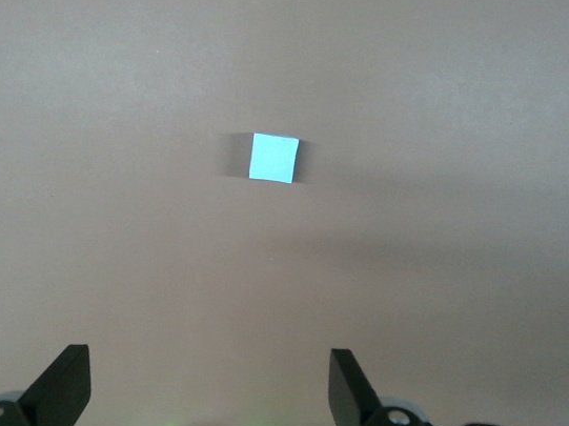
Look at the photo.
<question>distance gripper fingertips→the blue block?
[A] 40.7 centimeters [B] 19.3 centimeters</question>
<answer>[A]</answer>
